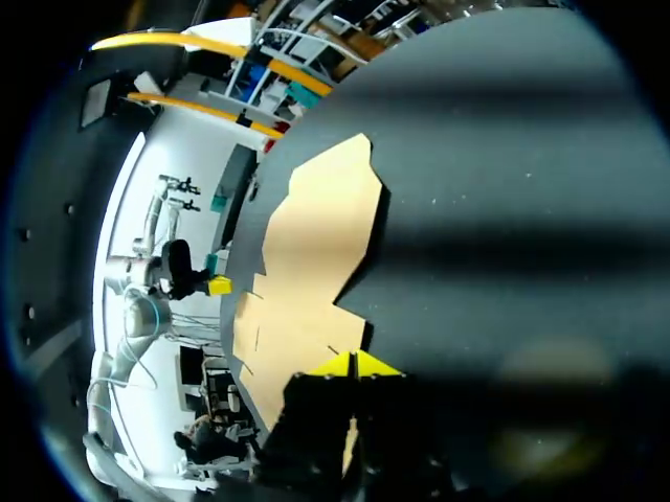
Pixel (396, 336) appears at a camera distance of 13.6 cm.
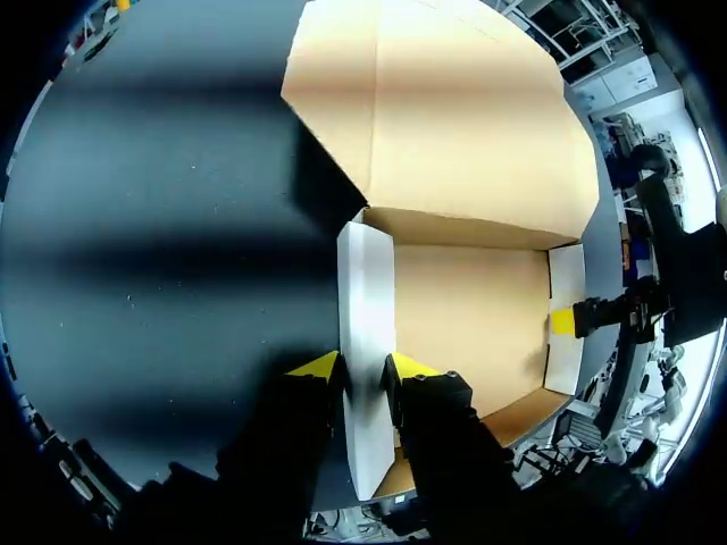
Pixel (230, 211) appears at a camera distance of 10.7 cm.
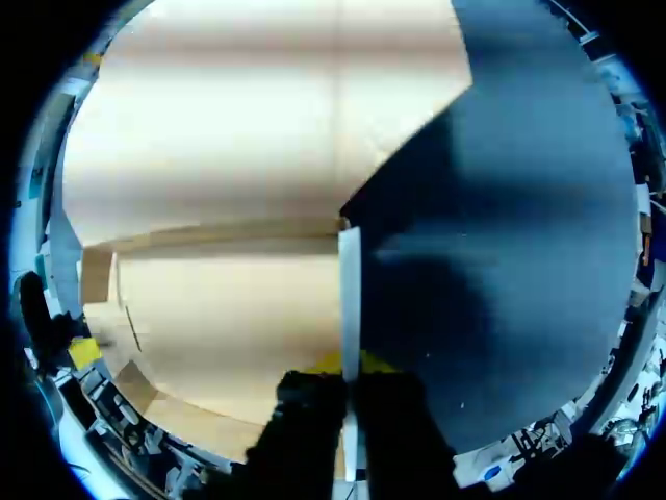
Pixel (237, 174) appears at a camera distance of 9.2 cm.
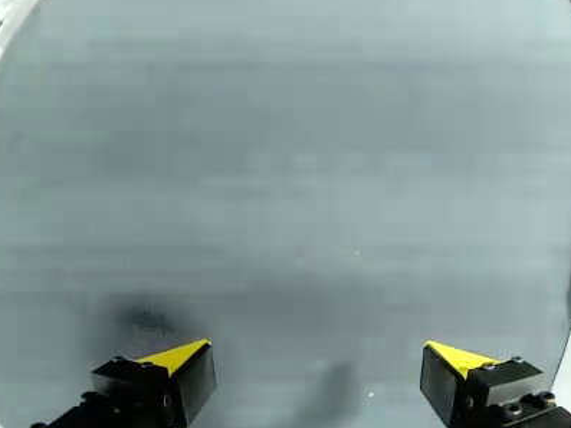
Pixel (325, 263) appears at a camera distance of 15.3 cm.
